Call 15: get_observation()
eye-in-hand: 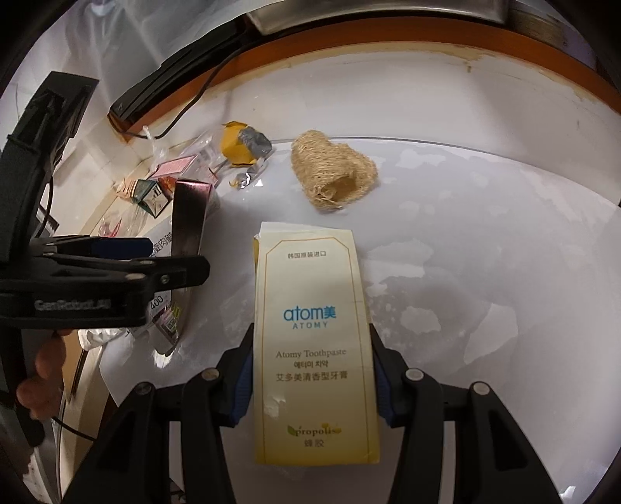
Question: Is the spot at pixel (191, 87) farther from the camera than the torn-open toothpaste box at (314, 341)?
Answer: Yes.

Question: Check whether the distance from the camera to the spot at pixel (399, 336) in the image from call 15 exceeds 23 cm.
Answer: No.

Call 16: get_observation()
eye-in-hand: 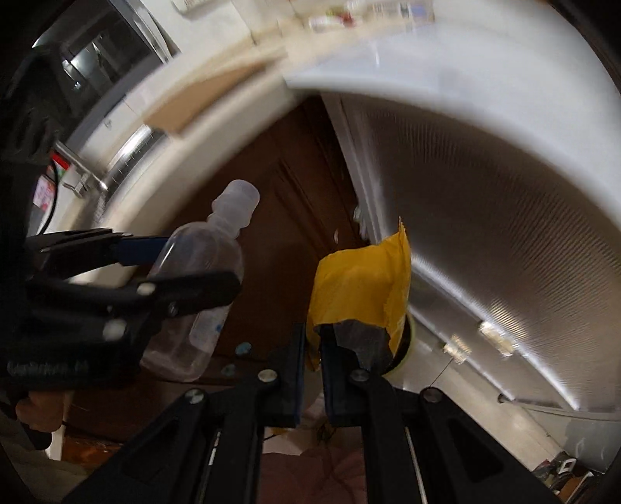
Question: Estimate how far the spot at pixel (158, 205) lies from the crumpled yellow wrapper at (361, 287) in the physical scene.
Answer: Approx. 17.5 cm.

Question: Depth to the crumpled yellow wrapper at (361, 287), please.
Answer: Approx. 8.8 cm.

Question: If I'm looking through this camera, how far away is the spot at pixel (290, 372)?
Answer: Approx. 8.3 cm.

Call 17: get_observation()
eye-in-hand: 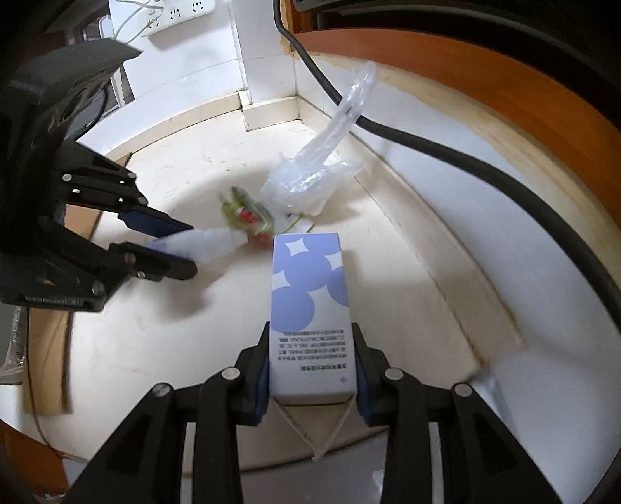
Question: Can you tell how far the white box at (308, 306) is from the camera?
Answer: Approx. 9.9 cm.

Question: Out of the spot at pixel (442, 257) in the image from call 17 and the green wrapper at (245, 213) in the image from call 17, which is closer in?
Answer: The spot at pixel (442, 257) in the image from call 17.

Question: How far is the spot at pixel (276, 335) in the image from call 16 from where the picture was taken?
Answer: Approx. 45.8 cm.

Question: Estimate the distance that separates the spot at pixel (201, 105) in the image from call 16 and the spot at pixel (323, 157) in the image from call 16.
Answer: Approx. 16.1 cm.

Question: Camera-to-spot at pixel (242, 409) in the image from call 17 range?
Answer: Approx. 6.2 cm.

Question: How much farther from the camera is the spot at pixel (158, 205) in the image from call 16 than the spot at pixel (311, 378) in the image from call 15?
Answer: 8.0 cm.

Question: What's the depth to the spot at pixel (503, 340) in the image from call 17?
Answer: Approx. 8.9 cm.

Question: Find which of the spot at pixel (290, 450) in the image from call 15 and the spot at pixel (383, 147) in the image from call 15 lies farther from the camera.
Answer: The spot at pixel (383, 147) in the image from call 15.

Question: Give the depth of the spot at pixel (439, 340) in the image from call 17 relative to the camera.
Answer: Approx. 12.9 cm.

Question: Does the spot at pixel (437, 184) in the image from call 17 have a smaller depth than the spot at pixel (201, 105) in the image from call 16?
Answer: Yes.

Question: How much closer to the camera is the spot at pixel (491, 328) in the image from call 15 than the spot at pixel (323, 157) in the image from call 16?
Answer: 16.9 cm.

